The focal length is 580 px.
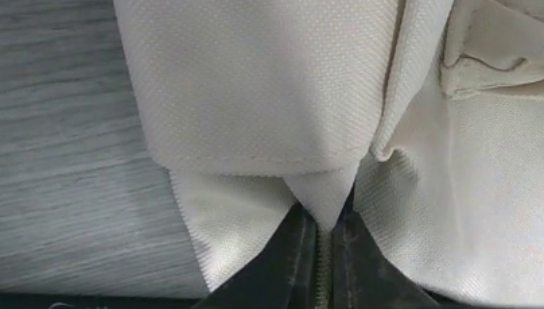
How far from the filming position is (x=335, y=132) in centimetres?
11.8

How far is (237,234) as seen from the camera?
0.149 metres

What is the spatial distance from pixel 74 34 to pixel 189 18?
49 mm

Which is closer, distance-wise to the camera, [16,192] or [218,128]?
[218,128]

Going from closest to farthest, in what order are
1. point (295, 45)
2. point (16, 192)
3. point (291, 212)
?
point (295, 45) < point (291, 212) < point (16, 192)

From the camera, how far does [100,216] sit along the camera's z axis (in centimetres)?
17.7

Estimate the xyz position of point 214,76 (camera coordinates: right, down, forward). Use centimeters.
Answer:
(-1.0, -1.5, 11.0)

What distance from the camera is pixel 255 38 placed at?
0.106 metres

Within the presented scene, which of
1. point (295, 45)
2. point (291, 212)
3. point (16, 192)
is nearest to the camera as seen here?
point (295, 45)

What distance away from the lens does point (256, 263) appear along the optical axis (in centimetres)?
10.4

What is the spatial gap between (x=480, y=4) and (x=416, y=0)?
0.028 meters

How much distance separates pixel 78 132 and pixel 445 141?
3.81 inches

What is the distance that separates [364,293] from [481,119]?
3.62 inches

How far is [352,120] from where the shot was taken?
119 millimetres

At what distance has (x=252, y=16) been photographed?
103mm

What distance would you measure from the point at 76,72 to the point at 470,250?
0.123 meters

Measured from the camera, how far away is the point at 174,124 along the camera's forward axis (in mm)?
116

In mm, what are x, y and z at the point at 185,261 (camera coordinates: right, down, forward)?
(-29, 36, 201)

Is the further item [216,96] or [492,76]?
[492,76]

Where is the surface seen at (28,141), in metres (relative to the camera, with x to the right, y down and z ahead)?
(-0.061, -0.004, 0.154)

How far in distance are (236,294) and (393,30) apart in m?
0.059

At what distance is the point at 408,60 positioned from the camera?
11.5cm

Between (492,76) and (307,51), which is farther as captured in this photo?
(492,76)
